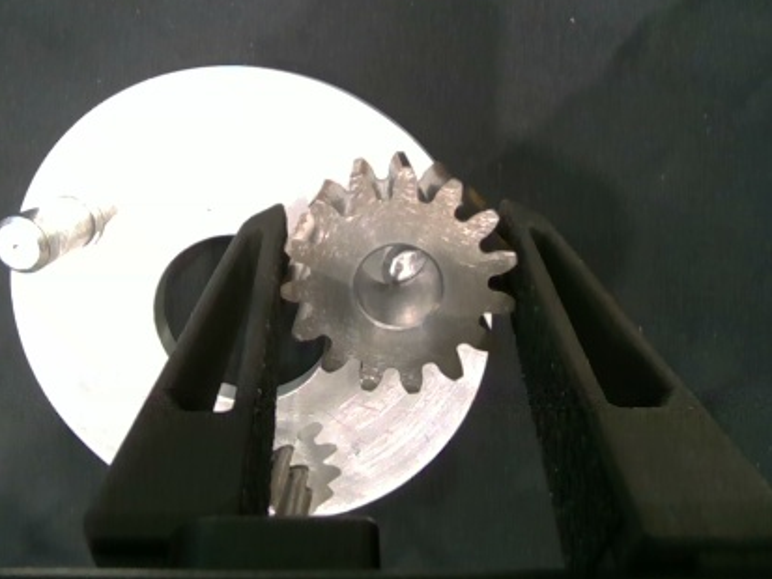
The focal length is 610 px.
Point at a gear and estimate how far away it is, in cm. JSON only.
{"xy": [393, 269], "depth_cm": 11.1}
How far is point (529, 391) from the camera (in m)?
0.10
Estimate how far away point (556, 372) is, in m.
0.09
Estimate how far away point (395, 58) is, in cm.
15.0
